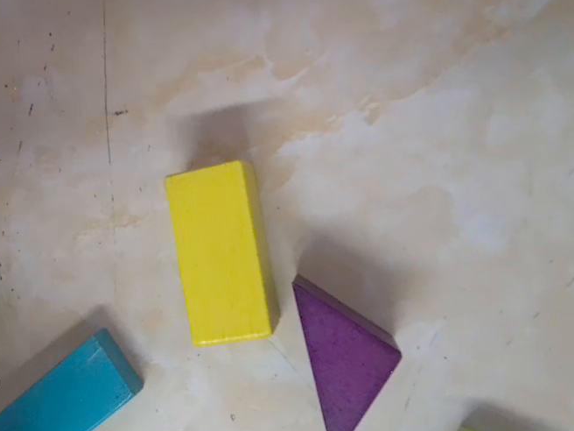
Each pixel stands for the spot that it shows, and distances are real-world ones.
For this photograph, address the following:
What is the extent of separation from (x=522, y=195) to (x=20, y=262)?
203mm

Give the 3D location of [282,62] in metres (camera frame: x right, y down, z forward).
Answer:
(-0.005, -0.056, 0.241)

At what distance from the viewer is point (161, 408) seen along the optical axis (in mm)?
242

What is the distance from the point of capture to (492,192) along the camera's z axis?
0.23 m

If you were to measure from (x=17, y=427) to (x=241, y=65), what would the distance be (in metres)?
0.17

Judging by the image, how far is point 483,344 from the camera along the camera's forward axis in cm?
23.5

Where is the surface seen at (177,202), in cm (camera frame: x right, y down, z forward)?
(-4.2, -0.4, 21.3)

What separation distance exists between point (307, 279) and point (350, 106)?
0.06 m

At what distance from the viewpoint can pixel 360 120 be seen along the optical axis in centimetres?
23.8

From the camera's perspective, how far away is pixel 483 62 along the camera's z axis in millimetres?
236

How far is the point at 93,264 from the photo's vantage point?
245 mm

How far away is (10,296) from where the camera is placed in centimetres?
24.8

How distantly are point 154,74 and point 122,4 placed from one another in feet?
0.10

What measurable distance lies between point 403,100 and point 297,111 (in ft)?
0.13

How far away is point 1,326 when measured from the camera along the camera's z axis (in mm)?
248

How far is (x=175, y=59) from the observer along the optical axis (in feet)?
0.80

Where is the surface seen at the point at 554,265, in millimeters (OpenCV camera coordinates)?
(89, 17, 233)
